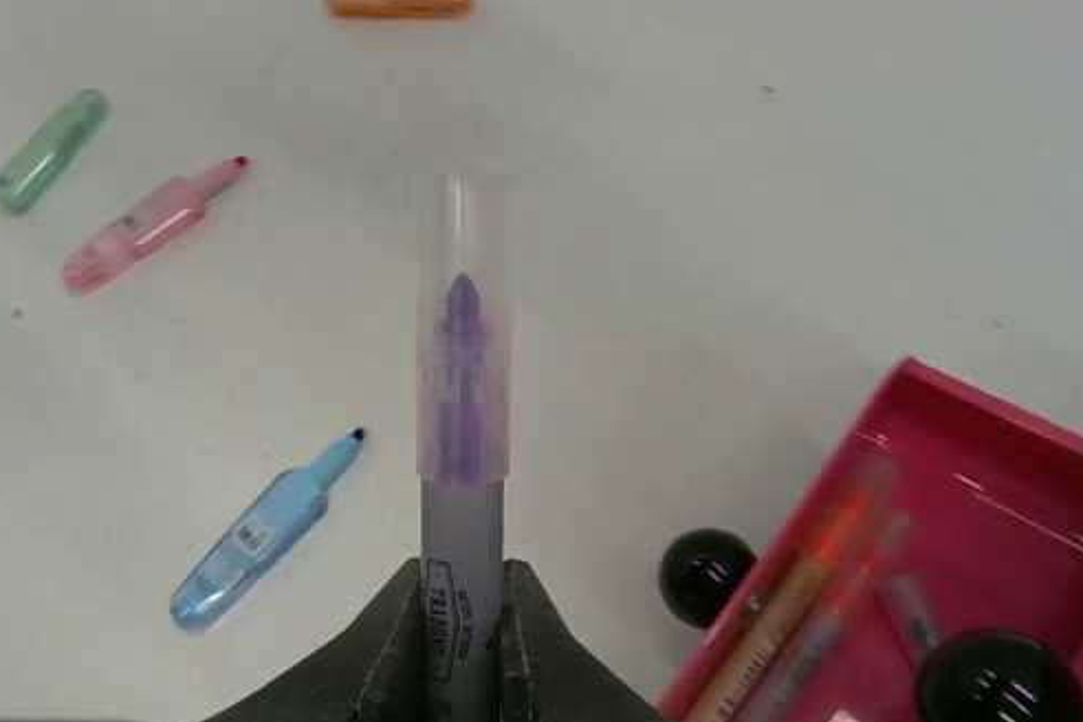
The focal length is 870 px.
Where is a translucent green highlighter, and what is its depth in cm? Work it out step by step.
Position in the image: (60, 137)
Edge pixels: (0, 205), (102, 93)
Apparent size = sqrt((102 - 0)^2 + (205 - 93)^2) = 151 px
Real size: about 8.9 cm
Distance = focal length * real size / apparent size = 870 * 8.9 / 151 = 51.3 cm
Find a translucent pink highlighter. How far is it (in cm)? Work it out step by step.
Position in the image: (174, 208)
Edge pixels: (67, 280), (245, 158)
Apparent size = sqrt((245 - 67)^2 + (280 - 158)^2) = 216 px
Real size: about 11.6 cm
Distance = focal length * real size / apparent size = 870 * 11.6 / 216 = 46.7 cm
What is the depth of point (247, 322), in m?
0.432
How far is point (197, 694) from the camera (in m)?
0.378
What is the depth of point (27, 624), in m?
0.409
